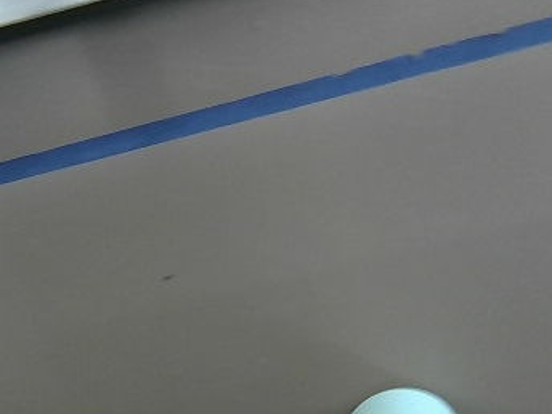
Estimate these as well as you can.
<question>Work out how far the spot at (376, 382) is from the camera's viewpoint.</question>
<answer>36.4 cm.</answer>
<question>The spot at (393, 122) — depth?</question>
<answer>32.6 cm.</answer>
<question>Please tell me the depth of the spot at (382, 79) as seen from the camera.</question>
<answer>32.1 cm.</answer>
